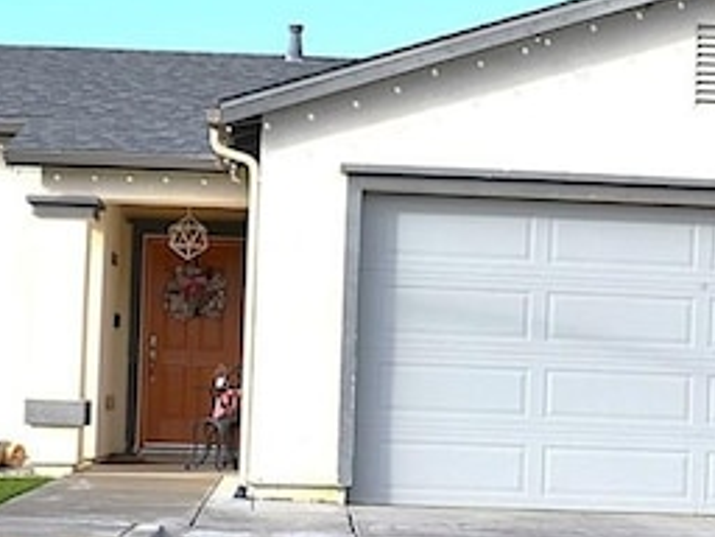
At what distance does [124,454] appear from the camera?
1401cm

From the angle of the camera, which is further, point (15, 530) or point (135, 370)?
point (135, 370)

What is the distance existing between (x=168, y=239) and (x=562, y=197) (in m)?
4.88

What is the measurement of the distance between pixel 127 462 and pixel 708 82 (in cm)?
631

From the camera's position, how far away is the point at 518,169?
1060 cm

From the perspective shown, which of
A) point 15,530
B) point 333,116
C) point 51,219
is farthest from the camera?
point 51,219

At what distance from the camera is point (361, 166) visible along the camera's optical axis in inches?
413

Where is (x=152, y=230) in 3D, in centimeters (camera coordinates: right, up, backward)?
(-212, 39, -1451)

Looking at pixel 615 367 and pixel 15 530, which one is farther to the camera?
pixel 615 367

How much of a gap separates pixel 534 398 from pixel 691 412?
1.19m

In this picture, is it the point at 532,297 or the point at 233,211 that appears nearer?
the point at 532,297

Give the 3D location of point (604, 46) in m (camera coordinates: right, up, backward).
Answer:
(1.85, 1.67, -10.74)

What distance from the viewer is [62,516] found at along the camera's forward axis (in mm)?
8996

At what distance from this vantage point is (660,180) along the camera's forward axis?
35.0ft

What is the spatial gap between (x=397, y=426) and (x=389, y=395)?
0.24 meters

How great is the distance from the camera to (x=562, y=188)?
10.6 metres

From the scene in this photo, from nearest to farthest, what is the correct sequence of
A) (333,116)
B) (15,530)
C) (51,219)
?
1. (15,530)
2. (333,116)
3. (51,219)

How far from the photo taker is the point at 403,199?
10.6m

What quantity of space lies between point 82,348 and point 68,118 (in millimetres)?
2266

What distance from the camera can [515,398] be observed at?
10.6 metres

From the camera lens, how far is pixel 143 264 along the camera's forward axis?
14.5 meters

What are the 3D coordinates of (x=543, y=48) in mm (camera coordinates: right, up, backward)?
(1388, 1643, -10703)

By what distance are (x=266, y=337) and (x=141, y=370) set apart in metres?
4.53
